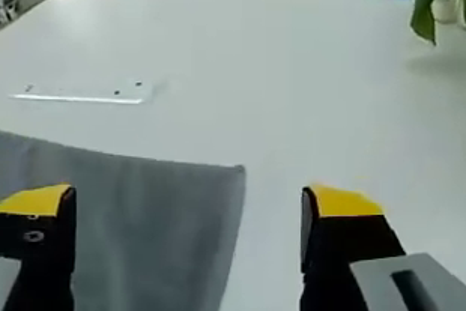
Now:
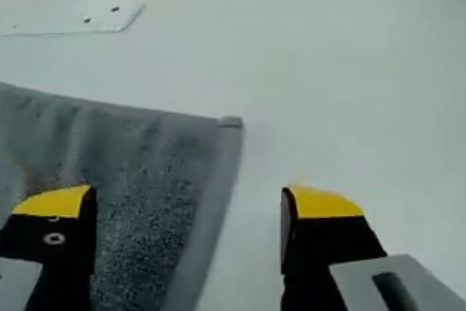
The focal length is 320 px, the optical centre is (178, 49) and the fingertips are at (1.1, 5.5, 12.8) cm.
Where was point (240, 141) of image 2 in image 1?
[243, 185]
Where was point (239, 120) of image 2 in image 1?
[242, 168]
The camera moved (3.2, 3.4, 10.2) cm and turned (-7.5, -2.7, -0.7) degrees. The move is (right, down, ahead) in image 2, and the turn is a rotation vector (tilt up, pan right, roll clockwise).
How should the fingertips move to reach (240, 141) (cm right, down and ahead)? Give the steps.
Match in image 1: (243, 185)
Lens distortion: too large to triangulate
Depth by eye ~ 16.9 cm
Right of the camera ~ 3.4 cm
Down from the camera ~ 5.1 cm
Offset = (right, down, depth) - fingertips = (3.4, 5.1, 16.9) - (1.1, 5.5, 12.8) = (2.3, -0.4, 4.1) cm
Between the fingers? no
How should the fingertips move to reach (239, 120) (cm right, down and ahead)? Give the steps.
Match in image 1: (242, 168)
Lens distortion: too large to triangulate
Depth by eye ~ 18.1 cm
Right of the camera ~ 3.5 cm
Down from the camera ~ 4.2 cm
Offset = (right, down, depth) - fingertips = (3.5, 4.2, 18.1) - (1.1, 5.5, 12.8) = (2.4, -1.3, 5.3) cm
Between the fingers? no
